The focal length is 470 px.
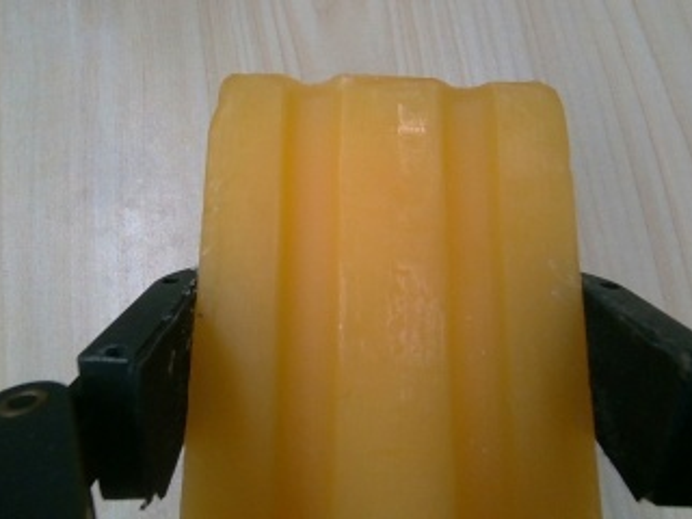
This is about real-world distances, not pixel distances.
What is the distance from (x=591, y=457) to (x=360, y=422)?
0.038 meters

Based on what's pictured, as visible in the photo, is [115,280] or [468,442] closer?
[468,442]

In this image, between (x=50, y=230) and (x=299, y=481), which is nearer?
(x=299, y=481)

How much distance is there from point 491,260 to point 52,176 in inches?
6.74

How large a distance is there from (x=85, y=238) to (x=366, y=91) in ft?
0.447

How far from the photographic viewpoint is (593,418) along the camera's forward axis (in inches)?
3.24

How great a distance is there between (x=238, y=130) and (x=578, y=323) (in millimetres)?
67

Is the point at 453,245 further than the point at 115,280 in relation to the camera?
No

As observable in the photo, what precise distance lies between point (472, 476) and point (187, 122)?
0.162 m

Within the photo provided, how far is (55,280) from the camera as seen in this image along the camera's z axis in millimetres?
169

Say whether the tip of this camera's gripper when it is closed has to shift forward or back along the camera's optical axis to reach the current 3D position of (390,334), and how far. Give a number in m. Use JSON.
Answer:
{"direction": "back", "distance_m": 0.037}

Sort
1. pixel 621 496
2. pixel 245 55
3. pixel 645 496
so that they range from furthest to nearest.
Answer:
pixel 245 55
pixel 621 496
pixel 645 496

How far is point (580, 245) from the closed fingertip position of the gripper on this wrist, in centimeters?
10.7

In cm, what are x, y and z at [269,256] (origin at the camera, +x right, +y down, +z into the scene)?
(-1.3, -0.1, 7.9)

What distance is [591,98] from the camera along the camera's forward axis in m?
0.189

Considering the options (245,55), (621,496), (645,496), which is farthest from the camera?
(245,55)

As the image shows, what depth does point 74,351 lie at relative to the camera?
6.49 inches

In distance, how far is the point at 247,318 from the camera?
0.078 metres

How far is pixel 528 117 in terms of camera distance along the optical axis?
0.281 feet

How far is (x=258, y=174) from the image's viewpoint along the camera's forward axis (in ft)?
0.269

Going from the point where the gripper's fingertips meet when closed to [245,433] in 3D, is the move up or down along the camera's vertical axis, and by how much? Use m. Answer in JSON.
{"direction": "down", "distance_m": 0.021}

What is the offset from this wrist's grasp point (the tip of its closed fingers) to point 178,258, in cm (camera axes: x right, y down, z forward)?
(-6.8, -0.7, 6.0)

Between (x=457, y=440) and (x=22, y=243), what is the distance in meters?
0.173

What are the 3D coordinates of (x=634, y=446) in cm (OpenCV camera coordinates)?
(4.4, 2.9, 7.3)

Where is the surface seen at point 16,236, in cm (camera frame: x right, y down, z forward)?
(-12.4, -0.9, 17.2)

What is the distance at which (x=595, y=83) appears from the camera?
0.190 meters

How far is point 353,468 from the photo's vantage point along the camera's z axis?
7.2cm
